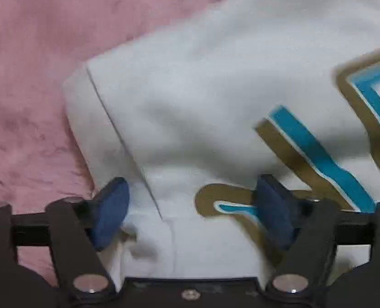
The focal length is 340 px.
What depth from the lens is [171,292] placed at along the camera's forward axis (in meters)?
0.065

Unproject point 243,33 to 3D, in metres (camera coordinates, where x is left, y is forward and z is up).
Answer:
(-0.027, 0.162, 0.059)

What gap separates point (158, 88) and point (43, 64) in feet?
0.269

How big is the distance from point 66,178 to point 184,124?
0.067 metres

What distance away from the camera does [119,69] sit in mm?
153

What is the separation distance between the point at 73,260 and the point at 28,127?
0.123 metres

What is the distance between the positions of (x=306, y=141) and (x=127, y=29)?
121mm

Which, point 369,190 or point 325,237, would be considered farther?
point 369,190

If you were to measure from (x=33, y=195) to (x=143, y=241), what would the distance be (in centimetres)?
6.7

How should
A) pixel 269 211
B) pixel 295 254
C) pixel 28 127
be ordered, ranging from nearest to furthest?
pixel 295 254
pixel 269 211
pixel 28 127

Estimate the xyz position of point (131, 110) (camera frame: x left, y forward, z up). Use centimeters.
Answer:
(2.5, 14.7, 1.8)

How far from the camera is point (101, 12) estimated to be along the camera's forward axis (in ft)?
0.650

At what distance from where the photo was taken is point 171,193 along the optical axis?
0.466 ft

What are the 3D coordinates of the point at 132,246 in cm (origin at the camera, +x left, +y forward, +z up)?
(2.2, 13.4, -3.7)

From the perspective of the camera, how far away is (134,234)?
0.448 ft

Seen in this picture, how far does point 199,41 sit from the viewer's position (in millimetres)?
158

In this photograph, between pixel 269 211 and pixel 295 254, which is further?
pixel 269 211

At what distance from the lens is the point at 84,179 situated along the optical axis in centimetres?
16.6

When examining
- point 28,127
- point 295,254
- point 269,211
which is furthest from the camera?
point 28,127

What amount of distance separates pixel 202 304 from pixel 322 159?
4.24 inches

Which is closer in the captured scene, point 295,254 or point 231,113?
point 295,254

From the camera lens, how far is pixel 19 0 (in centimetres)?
19.9

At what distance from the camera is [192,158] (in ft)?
0.478
